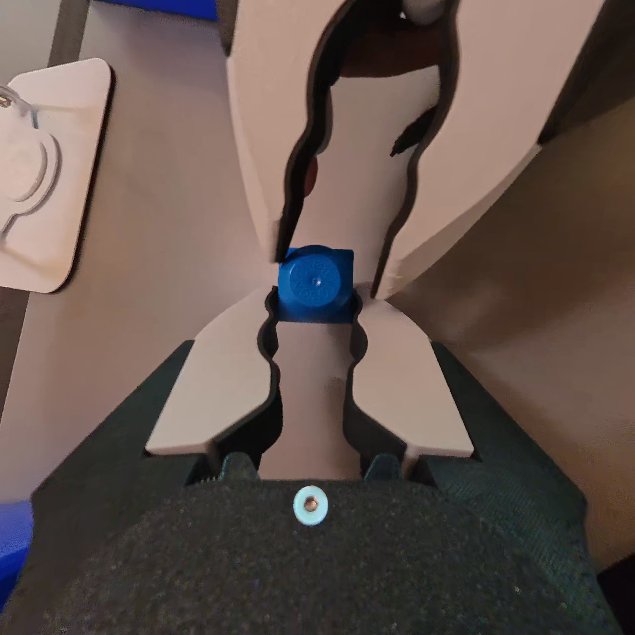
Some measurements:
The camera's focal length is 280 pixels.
> What's the depth of the spot at pixel (263, 387) in this frame? (in m) Just the number.
0.076
> Between the spot at pixel (457, 94) and the spot at pixel (450, 203), how far is it? (in m) Just the number.
0.023
> How far away from the viewer does the spot at pixel (1, 550) sit? (in m) Just the number.
0.121
> If I drew a straight line from the spot at pixel (58, 174) to the spot at pixel (312, 178), how long would it be? (in m) Just the number.
0.291
